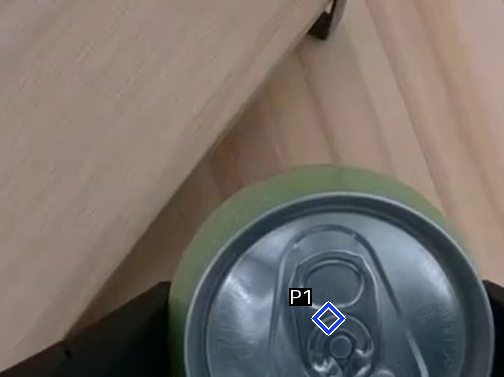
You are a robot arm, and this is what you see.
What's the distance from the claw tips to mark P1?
0.026 m

